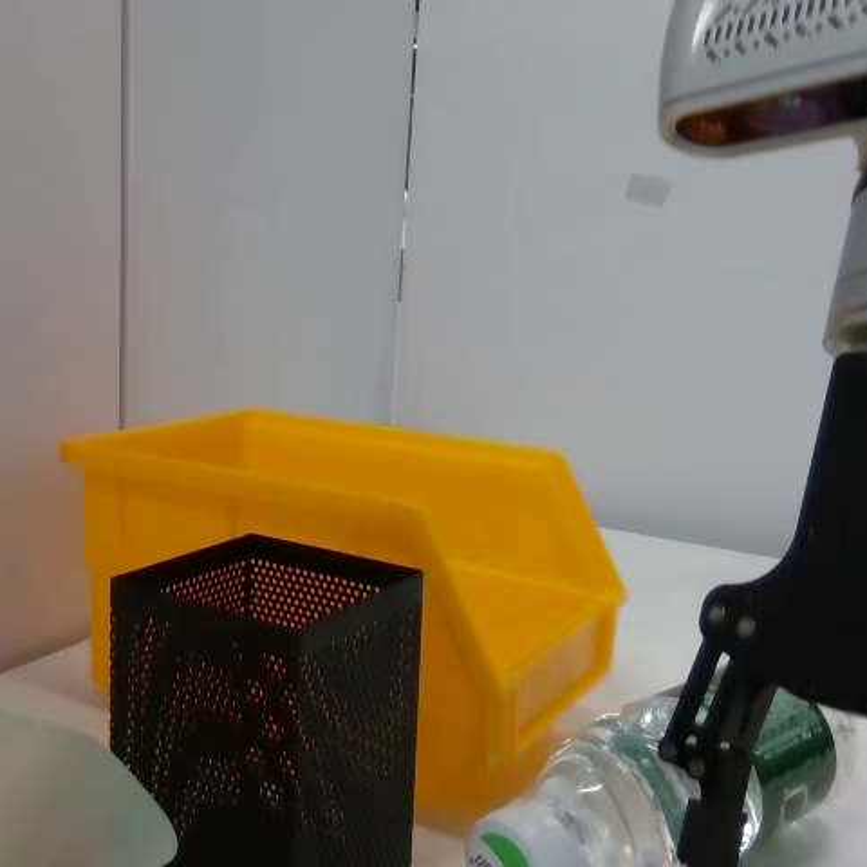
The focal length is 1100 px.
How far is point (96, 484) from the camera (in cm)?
48.8
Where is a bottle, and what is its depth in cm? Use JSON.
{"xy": [607, 802], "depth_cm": 34.1}
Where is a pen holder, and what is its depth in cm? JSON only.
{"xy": [266, 654], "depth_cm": 30.0}
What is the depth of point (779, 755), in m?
0.377
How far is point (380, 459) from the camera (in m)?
0.546
